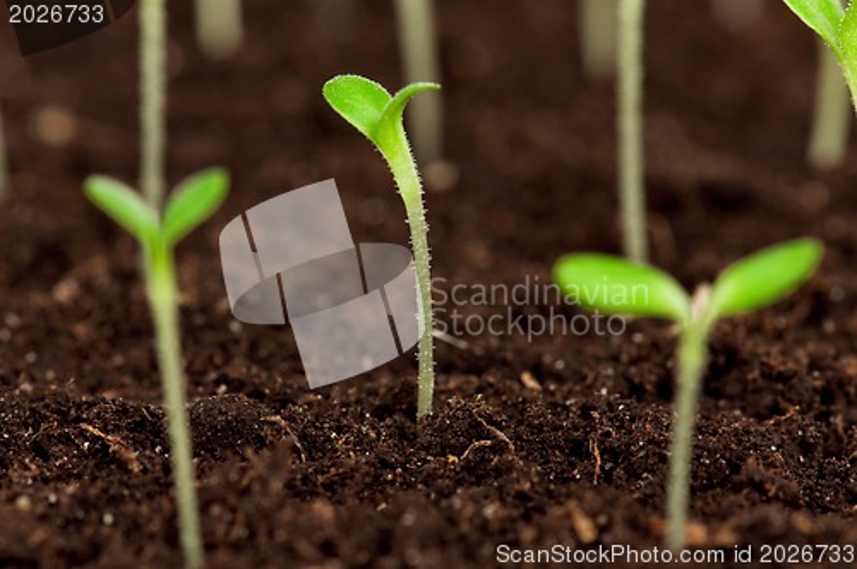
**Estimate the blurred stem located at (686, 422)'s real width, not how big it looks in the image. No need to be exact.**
Looks like 2 mm.

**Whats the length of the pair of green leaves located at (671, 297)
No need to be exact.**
Roughly 25 mm.

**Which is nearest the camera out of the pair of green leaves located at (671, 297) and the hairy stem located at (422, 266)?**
The pair of green leaves, I think.

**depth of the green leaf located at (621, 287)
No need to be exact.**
189 mm from the camera.

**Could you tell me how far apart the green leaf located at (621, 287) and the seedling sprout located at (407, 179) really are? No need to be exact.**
Just about 35 mm.

